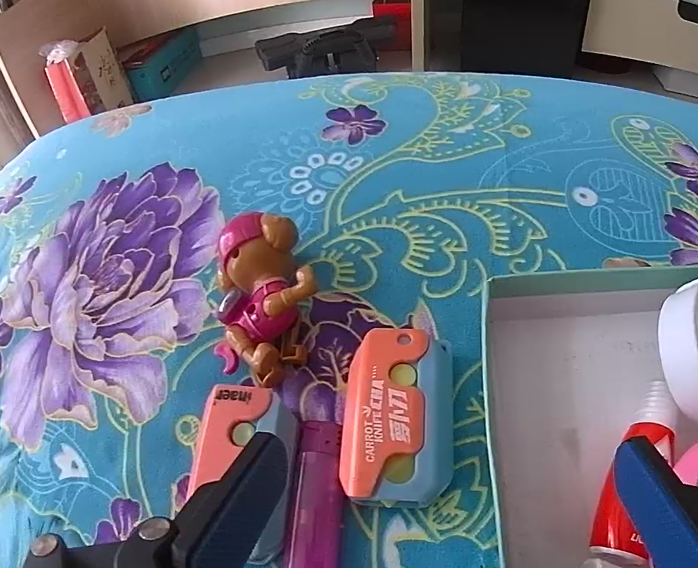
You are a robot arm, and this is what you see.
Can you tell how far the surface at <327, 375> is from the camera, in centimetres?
19.3 cm
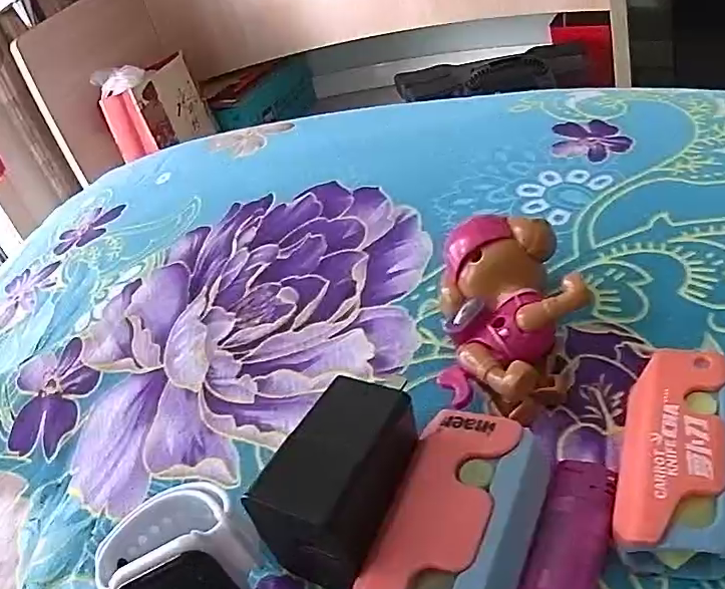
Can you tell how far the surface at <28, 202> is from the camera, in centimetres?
140.2 cm
